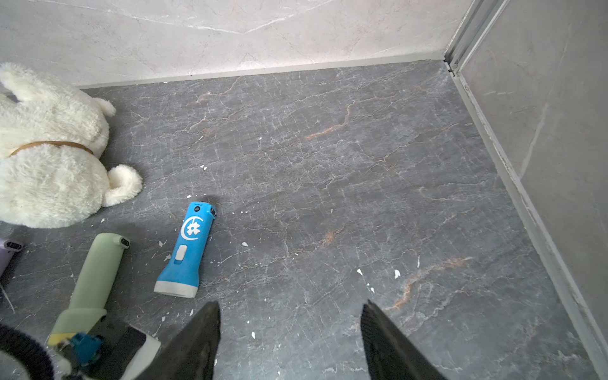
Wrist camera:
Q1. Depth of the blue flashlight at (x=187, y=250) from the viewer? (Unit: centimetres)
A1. 27.0

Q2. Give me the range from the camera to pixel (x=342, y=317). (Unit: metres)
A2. 0.259

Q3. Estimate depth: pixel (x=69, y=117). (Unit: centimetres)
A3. 32.7

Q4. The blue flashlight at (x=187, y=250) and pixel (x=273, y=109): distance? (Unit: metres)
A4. 0.272

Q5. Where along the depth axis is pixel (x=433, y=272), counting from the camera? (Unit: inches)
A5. 10.8

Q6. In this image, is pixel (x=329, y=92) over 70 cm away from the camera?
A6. no

